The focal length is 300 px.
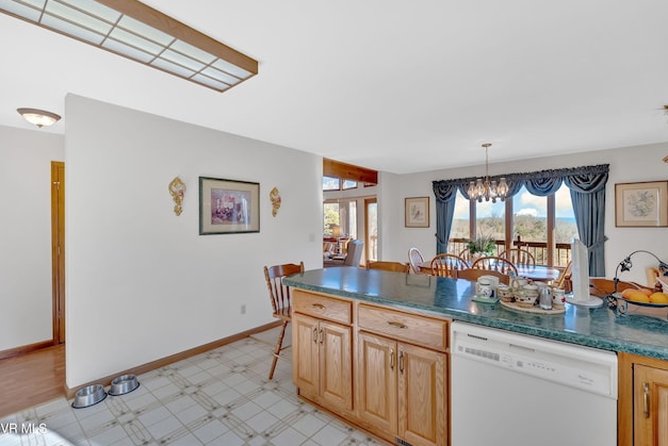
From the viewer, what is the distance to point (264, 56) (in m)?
1.88

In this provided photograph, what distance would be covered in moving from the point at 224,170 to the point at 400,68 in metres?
2.32

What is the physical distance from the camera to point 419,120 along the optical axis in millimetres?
3139

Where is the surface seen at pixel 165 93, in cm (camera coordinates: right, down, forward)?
(-136, -105, 240)

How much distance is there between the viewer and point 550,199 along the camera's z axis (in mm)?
5041

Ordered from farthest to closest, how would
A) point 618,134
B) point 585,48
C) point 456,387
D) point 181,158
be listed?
point 618,134 > point 181,158 > point 585,48 > point 456,387

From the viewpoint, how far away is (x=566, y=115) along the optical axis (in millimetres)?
2992

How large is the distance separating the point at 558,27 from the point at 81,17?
2.45 metres

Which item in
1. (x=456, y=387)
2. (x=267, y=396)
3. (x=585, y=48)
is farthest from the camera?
(x=267, y=396)

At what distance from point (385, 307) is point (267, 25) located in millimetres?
1709

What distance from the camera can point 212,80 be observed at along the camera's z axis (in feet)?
7.08

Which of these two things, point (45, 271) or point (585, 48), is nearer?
point (585, 48)

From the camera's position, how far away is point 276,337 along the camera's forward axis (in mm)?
3675

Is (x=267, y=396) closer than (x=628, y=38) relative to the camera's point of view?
No

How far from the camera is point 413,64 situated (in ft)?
6.53

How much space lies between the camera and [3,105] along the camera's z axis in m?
2.57

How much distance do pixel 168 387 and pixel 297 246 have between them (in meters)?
2.30

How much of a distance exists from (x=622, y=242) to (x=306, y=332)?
16.2ft

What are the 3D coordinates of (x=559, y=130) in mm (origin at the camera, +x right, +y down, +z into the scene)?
(2630, -1082, 3507)

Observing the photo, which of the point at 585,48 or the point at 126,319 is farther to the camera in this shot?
the point at 126,319

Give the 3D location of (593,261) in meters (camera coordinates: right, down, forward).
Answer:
(3.93, 0.58, 4.57)

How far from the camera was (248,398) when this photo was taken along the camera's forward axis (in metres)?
2.43

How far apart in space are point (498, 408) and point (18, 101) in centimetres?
403
